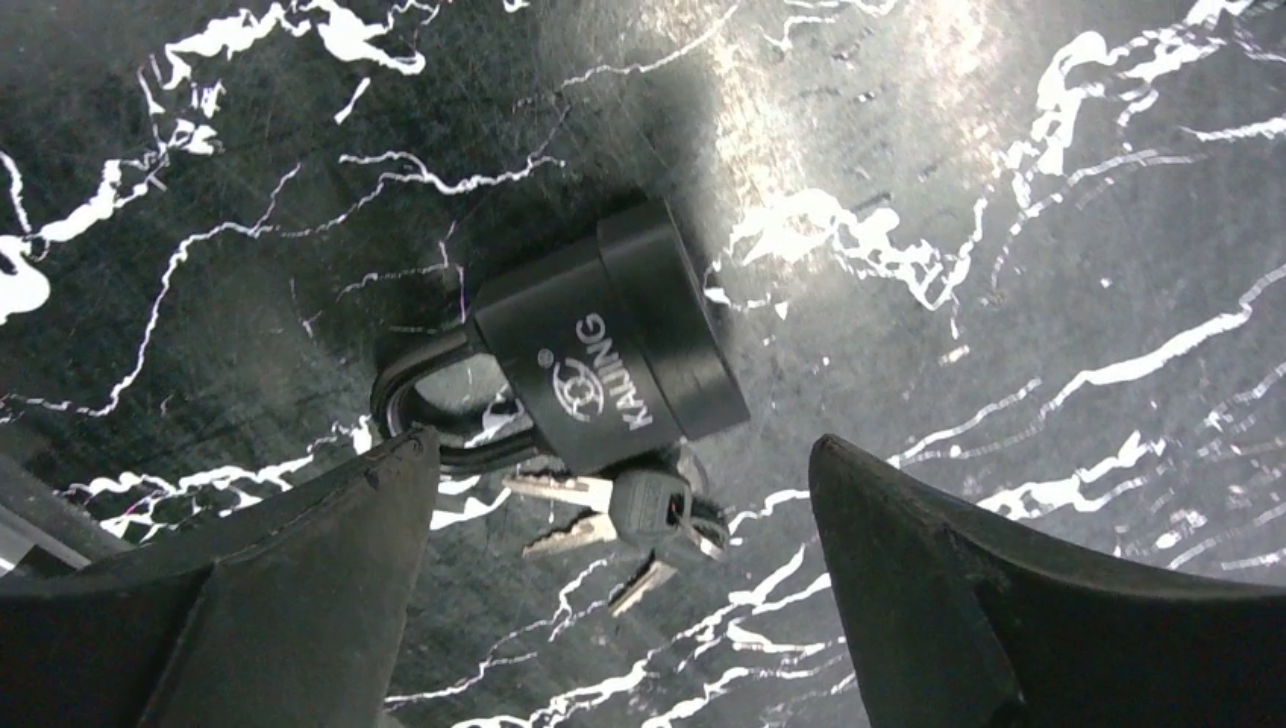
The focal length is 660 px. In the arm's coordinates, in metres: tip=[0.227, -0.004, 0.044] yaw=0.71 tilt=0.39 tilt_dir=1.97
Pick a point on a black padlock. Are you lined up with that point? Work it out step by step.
Black padlock: pixel (607, 357)
Going straight down, the gripper lands at: (617, 430)
Offset right in the image ≈ -0.002 m
Offset up in the image ≈ 0.020 m
Image right, in the arm's axes = (cos(yaw), sin(yaw)) = (cos(0.71), sin(0.71)) = (0.758, 0.652)
Image up, in the arm's axes = (-sin(yaw), cos(yaw)) = (-0.652, 0.758)
Move = offset right × image right + offset up × image up = -0.002 × (0.758, 0.652) + 0.020 × (-0.652, 0.758) = (-0.015, 0.014) m
Goal = tip + move = (0.227, -0.004) + (-0.015, 0.014) = (0.212, 0.010) m
Distance to move = √((-0.015)² + 0.014²) = 0.021 m
Lined up (within 0.02 m)? 0.021 ≥ 0.02, so no
